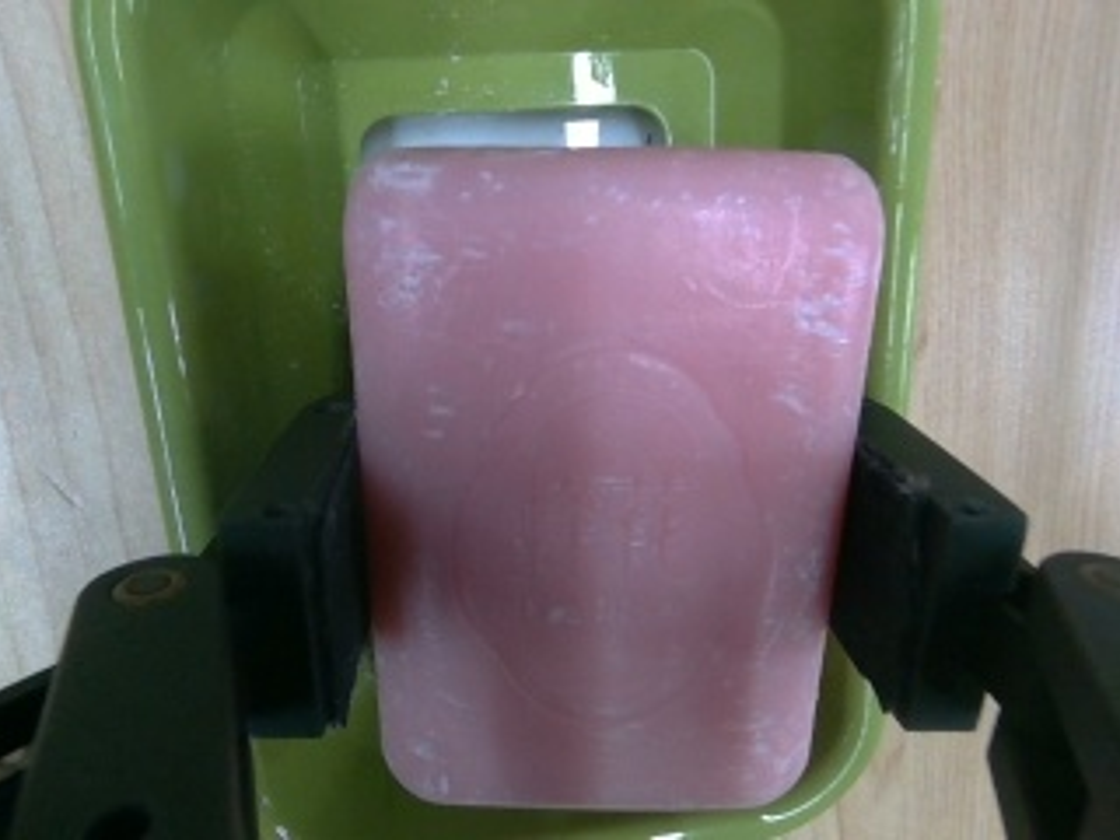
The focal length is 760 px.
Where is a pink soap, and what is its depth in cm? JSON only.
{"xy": [614, 299], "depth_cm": 6.6}
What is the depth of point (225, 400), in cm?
9.5
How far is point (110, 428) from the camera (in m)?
0.120
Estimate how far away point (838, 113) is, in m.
0.098
